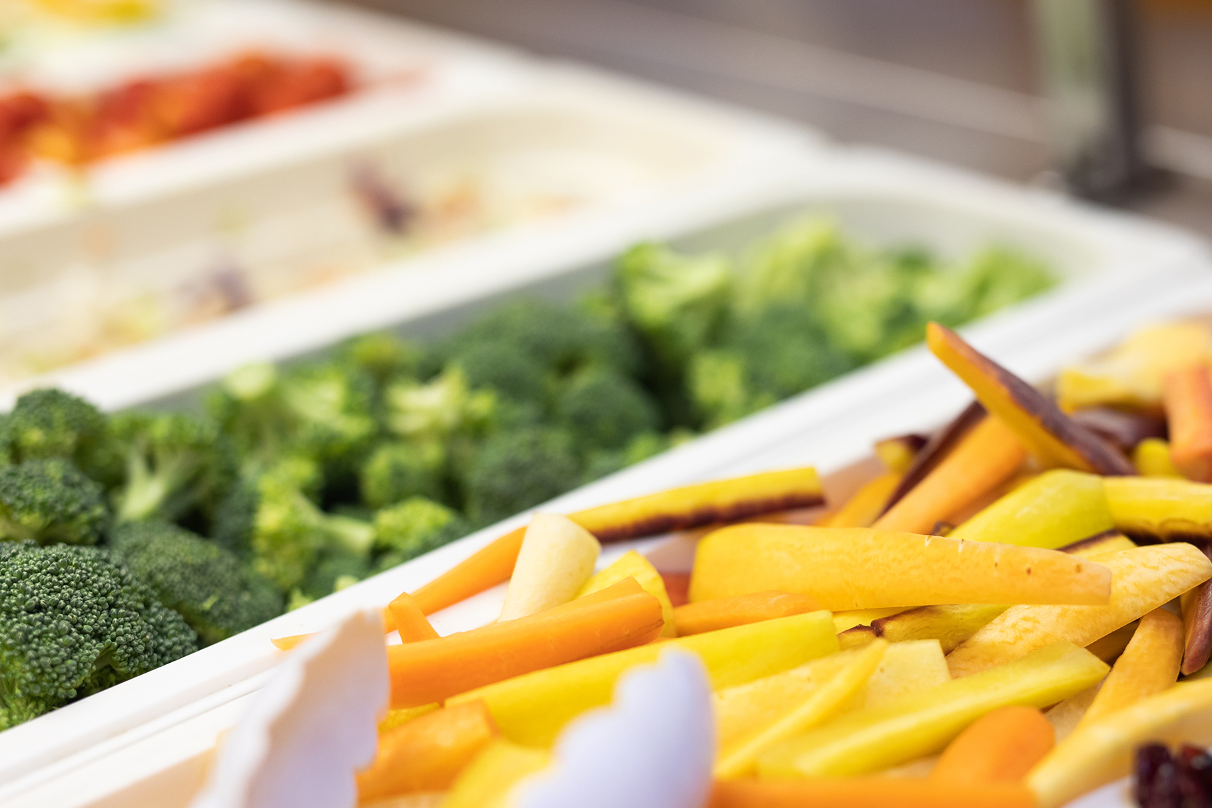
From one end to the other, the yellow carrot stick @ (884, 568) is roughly 8.3 centimeters.
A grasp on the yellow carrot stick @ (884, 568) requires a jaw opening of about 1.4 centimeters.
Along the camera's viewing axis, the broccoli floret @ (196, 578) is 39.1 centimeters out.
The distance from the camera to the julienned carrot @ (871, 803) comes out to 30.6 centimeters.
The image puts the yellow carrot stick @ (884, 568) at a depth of 35.4 centimeters.
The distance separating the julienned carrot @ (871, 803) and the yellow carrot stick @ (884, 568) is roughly 6.2 centimeters.
